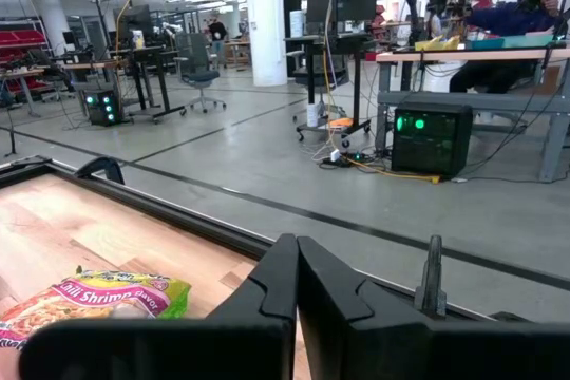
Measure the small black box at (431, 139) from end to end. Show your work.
Actual size: about 51.0 cm
Opposite edges: (429, 172), (434, 105)
Apparent size = sqrt((434 - 429)^2 + (172 - 105)^2) = 67 px
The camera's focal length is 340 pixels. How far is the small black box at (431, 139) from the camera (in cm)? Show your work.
Depth = focal length * actual size / apparent size = 340 * 51.0 / 67 = 258.8 cm
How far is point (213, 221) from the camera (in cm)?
44.6
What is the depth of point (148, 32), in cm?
488.1
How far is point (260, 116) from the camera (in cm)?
487.0
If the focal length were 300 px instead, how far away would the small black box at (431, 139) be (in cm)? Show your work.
Depth = focal length * actual size / apparent size = 300 * 51.0 / 67 = 228.4 cm
